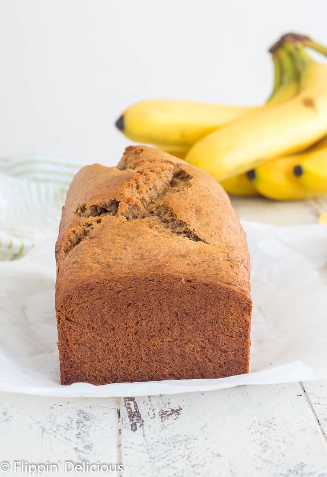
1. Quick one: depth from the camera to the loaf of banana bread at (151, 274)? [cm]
about 52.2 centimeters
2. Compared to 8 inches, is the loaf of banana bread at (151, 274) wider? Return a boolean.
false
